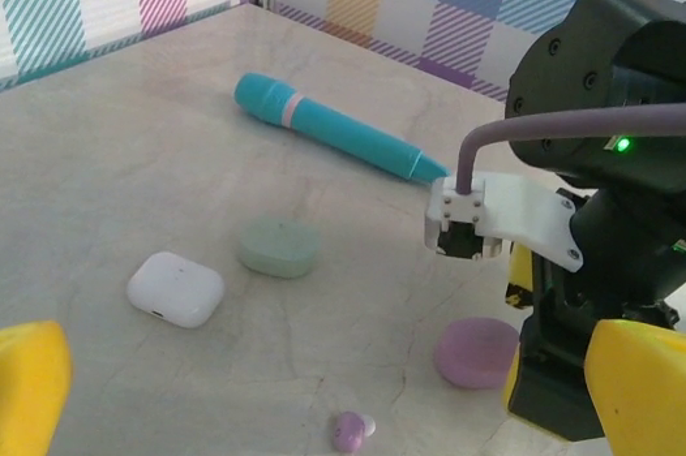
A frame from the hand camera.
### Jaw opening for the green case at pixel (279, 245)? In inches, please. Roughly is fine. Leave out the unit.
2

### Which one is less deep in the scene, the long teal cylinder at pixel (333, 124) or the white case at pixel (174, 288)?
white case

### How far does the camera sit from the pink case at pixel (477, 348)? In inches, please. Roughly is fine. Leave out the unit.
13

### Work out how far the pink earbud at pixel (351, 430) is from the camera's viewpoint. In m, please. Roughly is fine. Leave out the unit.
0.28

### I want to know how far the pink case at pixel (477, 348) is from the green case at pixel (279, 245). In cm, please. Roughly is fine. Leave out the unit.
15

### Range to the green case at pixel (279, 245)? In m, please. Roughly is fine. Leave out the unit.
0.37

